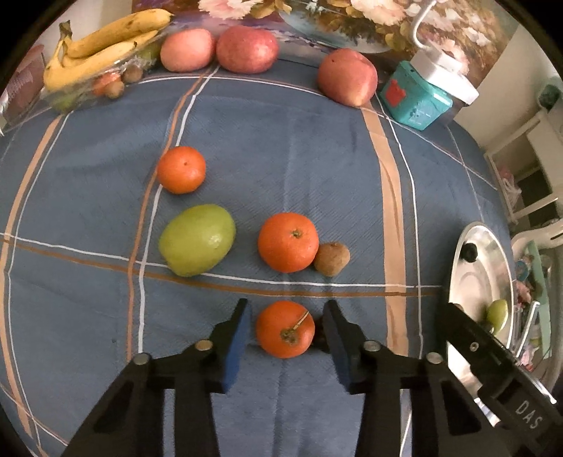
Question: What's the depth of the small orange at (180, 169) in this frame? Roughly is fine.
Answer: 5 in

Question: distance from camera to the green mango at (197, 240)? Roughly is fine.
Answer: 5 in

Question: what depth is the stemmed orange at (285, 329) at
Roughly is fine.
Answer: 5 in

Question: How far back from the lens is the brown kiwi at (331, 258)? Roughly is fine.
Answer: 6 in

Question: So how far away from us is pixel (155, 135) in this picture? Roughly is fine.
Answer: 6 in

Question: quick check: pixel (460, 317) or pixel (223, 271) closer to cam?
Answer: Pixel (460, 317)

Question: Checking: how far is pixel (431, 284) from my camera right now? Roughly is fine.
Answer: 7 in

